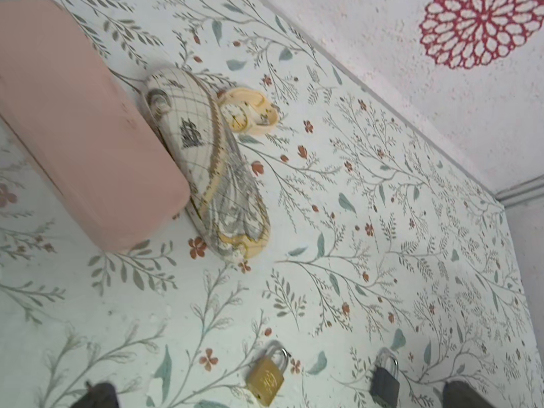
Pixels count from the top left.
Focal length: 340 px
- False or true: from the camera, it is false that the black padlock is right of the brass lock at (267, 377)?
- False
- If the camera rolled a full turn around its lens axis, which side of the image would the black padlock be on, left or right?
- Right
